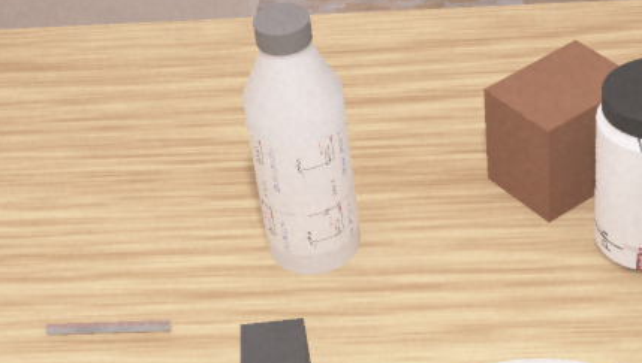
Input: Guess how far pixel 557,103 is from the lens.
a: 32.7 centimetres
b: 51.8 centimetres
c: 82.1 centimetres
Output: c: 82.1 centimetres
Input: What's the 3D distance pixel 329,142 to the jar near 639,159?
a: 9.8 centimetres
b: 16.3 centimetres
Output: b: 16.3 centimetres
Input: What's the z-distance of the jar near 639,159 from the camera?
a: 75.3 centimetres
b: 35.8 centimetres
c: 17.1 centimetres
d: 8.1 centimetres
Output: a: 75.3 centimetres
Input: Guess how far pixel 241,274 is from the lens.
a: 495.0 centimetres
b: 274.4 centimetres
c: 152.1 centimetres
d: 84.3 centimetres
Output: d: 84.3 centimetres
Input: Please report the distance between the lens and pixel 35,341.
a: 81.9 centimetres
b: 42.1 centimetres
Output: a: 81.9 centimetres
